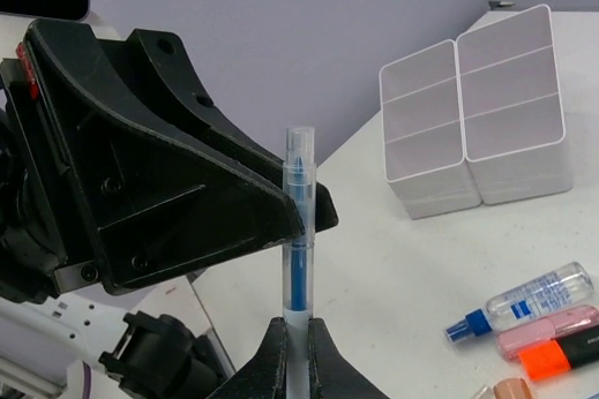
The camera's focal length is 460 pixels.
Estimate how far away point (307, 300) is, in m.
0.136
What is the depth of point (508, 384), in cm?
37.5
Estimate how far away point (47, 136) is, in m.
0.163
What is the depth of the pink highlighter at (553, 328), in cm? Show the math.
True size ≈ 8.5 cm
Edges: (499, 350), (598, 311)
Size in the image = sqrt((598 - 499)^2 + (350 - 311)^2) = 106 px
Distance = focal length * true size / size in the image = 460 * 8.5 / 106 = 36.9 cm
